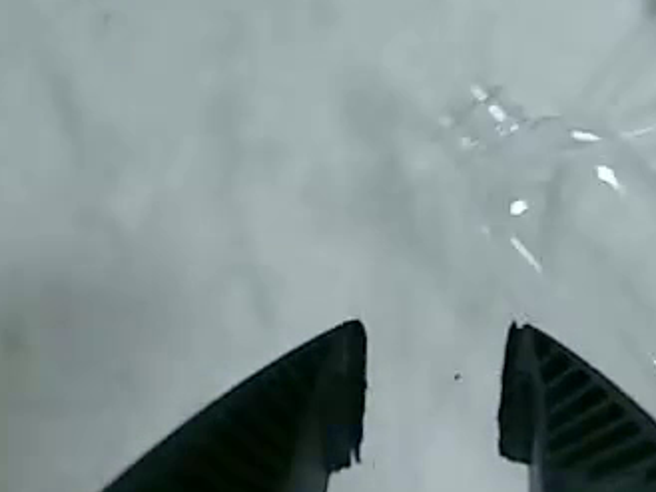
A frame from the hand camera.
Input: Relative to point (216, 481), how far back does point (186, 220) sit in mm?
Output: 110 millimetres.
Input: Relative to point (34, 208), how far back does point (617, 134) sit in mm?
Output: 63 millimetres.
Input: I'm wondering how far point (34, 208) is from point (617, 134). Answer in mm.
Output: 166 millimetres.
Input: Camera distance of point (369, 112) in mm?
Output: 243 millimetres.
Input: Check whether the distance from the camera to point (136, 156) is below 300 millimetres. Return a boolean.
Output: True
Input: Let me know the depth of point (108, 146). Answer in mm.
Output: 216 millimetres.
